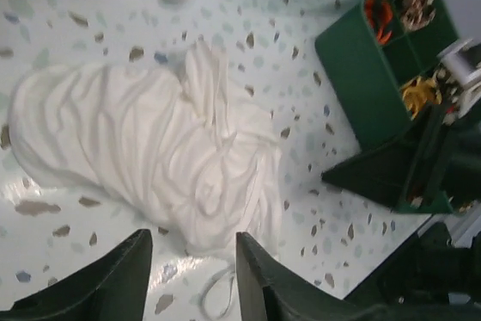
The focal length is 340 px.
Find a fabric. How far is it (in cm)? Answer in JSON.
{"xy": [178, 143], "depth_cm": 28.6}
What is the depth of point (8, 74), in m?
0.265
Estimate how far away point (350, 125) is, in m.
0.476
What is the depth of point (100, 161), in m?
0.265
